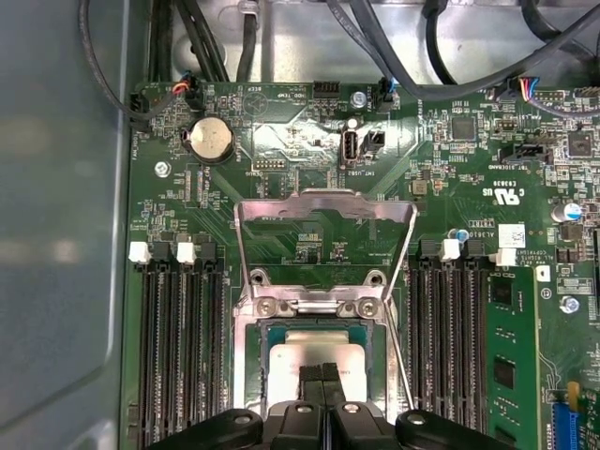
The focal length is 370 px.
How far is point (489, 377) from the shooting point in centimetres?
16.4

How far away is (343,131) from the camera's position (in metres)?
0.176

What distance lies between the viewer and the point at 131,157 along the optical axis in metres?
0.179

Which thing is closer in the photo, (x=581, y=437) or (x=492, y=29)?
(x=581, y=437)

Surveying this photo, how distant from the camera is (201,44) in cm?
19.3

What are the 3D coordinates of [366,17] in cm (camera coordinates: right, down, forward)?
(2.4, -7.5, 13.1)

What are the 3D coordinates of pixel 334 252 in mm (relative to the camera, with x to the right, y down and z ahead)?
(17, 11, 177)

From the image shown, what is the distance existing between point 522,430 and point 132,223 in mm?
190

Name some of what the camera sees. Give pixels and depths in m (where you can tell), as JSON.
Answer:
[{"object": "cpu cover", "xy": [322, 199]}, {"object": "green motherboard", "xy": [281, 130], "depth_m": 0.181}]

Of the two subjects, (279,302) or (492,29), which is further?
(492,29)

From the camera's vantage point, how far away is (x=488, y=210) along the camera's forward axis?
0.587 ft

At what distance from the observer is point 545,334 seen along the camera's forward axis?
6.87 inches

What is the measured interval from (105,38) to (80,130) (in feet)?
0.156

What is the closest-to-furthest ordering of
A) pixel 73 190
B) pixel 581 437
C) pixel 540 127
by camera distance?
pixel 73 190, pixel 581 437, pixel 540 127

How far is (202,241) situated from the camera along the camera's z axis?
0.578 ft

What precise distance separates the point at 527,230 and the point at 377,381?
0.335ft

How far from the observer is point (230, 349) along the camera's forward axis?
17.1 cm

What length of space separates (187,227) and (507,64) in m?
0.189
